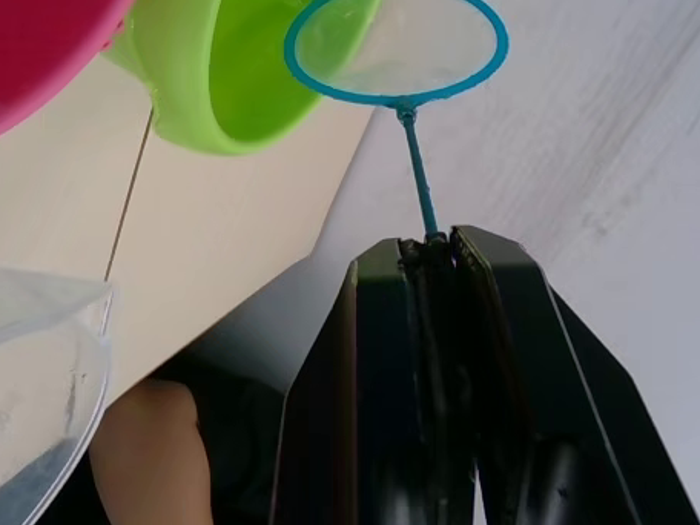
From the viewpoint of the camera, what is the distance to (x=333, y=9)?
0.204m

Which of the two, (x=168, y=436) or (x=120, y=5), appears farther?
(x=168, y=436)

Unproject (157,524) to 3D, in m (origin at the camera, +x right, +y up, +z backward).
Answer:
(-0.173, -0.235, -0.561)

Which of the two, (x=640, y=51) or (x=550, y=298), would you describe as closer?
(x=550, y=298)

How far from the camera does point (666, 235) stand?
22.41 inches

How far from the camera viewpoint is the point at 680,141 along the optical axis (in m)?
0.537

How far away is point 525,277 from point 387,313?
0.057ft

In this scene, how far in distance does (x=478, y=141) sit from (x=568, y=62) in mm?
118

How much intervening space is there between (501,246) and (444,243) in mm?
12

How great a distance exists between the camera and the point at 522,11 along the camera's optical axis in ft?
1.826

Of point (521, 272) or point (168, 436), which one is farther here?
point (168, 436)

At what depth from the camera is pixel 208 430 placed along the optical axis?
2.132 ft

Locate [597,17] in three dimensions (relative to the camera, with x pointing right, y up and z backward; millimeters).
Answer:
(230, 227, -532)

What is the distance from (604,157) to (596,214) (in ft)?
0.191

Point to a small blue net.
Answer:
(393,33)

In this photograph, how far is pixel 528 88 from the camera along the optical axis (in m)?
0.580

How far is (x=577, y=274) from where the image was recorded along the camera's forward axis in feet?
2.039

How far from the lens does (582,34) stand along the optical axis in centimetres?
54.3
